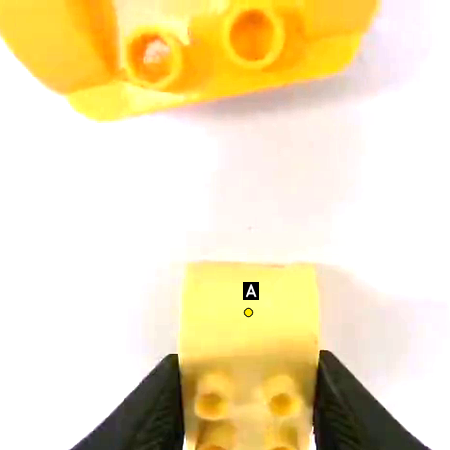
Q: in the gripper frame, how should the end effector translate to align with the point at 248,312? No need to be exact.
0 cm left / 2 cm up
